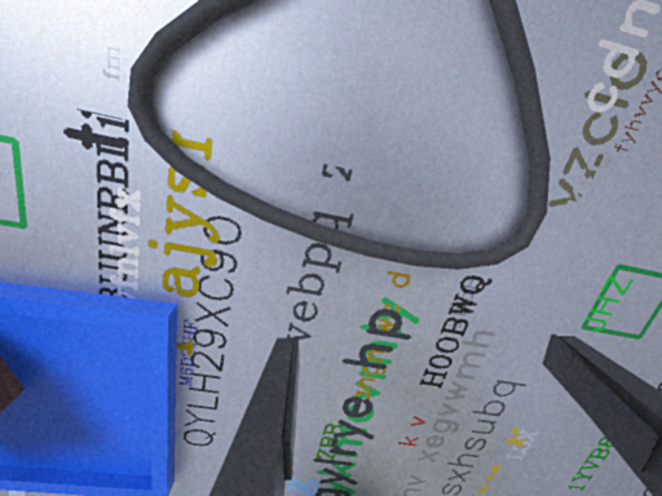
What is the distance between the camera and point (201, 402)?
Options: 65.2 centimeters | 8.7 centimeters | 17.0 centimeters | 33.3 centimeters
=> 17.0 centimeters
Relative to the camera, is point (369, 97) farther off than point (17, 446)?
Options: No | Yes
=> No
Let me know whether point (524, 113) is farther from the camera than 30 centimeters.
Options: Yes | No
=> No
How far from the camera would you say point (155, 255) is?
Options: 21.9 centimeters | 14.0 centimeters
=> 14.0 centimeters
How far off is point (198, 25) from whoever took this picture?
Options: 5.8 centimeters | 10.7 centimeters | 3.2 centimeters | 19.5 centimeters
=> 10.7 centimeters
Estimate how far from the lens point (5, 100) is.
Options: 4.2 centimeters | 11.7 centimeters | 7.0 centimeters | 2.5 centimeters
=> 11.7 centimeters
